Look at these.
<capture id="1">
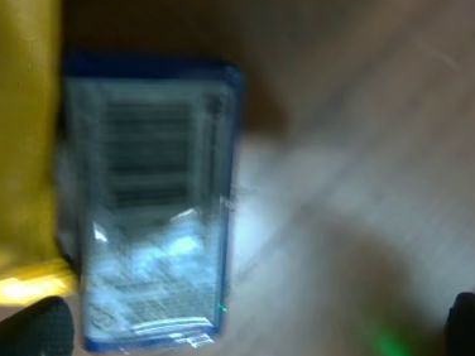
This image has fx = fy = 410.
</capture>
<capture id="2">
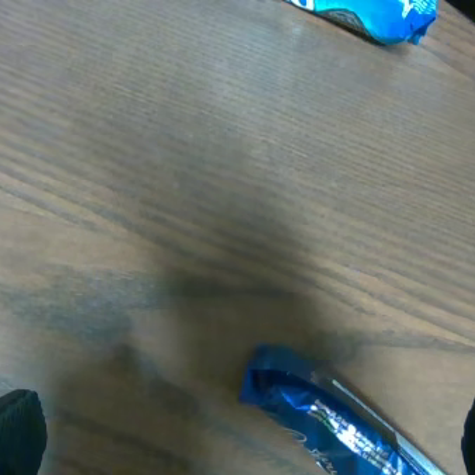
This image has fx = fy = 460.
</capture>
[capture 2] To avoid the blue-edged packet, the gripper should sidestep left.
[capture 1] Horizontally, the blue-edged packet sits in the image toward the left.
